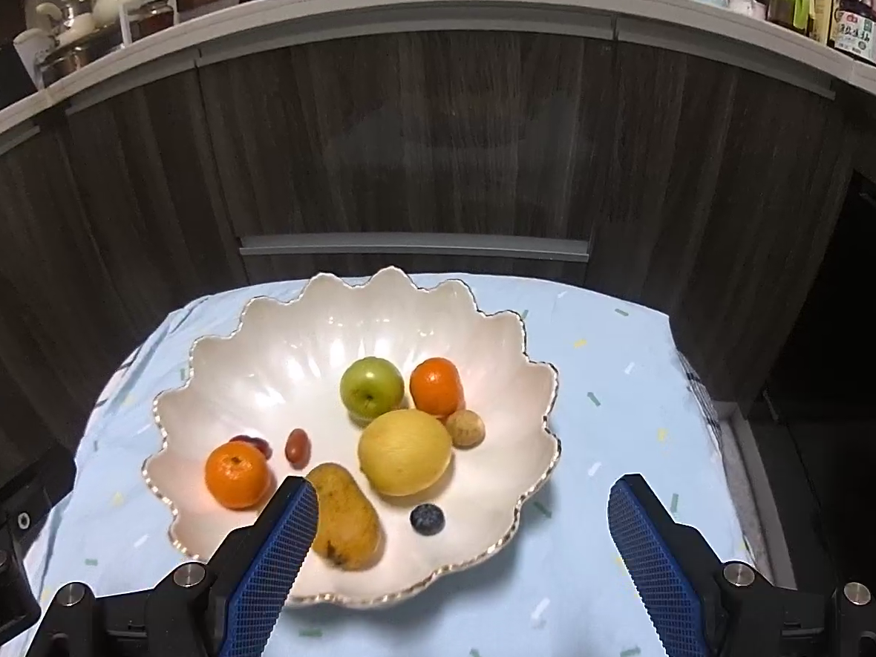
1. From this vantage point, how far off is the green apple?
323 mm
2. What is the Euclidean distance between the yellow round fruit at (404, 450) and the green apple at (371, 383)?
69 mm
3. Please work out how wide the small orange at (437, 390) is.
38 mm
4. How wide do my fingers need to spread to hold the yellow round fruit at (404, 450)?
59 mm
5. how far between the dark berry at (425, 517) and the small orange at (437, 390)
93 mm
